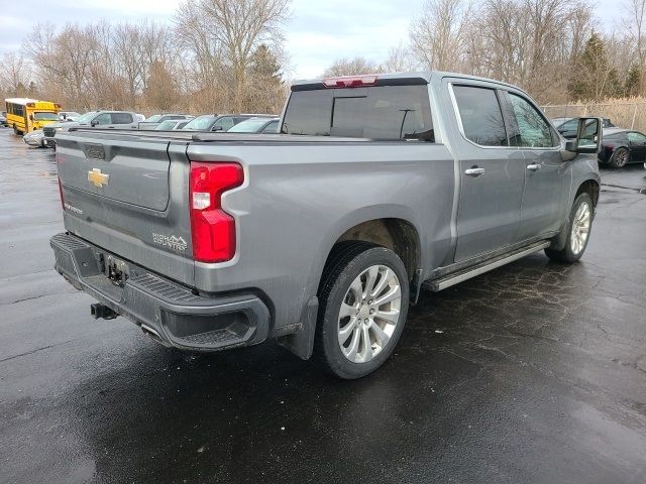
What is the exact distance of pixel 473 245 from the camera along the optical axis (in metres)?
4.05

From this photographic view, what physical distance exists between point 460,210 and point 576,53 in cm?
4277

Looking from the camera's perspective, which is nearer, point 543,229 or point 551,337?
point 551,337

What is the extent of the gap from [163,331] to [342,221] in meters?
1.17

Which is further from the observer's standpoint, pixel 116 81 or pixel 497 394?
pixel 116 81

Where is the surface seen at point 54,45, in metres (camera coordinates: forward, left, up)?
(63.00, 34.83, 25.42)

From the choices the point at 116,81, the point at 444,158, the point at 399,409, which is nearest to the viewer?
the point at 399,409

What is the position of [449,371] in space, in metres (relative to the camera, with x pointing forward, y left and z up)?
(3.42, -0.89, -0.91)

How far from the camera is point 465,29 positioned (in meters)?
41.6

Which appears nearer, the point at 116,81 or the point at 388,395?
the point at 388,395

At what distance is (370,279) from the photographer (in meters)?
3.19

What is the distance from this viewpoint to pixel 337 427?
2.81 meters

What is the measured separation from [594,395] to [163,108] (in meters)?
51.7

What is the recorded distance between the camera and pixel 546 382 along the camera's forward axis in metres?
3.28

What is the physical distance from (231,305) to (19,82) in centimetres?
9376

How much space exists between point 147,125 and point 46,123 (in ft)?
55.5

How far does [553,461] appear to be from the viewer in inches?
99.4

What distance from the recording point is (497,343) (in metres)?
3.86

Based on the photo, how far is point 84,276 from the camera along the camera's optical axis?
3.24m

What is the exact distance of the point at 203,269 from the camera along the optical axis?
2.40 meters

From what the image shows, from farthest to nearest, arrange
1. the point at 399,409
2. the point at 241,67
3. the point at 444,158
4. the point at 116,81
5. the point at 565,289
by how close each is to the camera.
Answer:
the point at 116,81 > the point at 241,67 > the point at 565,289 > the point at 444,158 > the point at 399,409

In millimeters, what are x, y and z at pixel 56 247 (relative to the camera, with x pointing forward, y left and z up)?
(3463, 1900, -40)

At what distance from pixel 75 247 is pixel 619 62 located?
170 ft
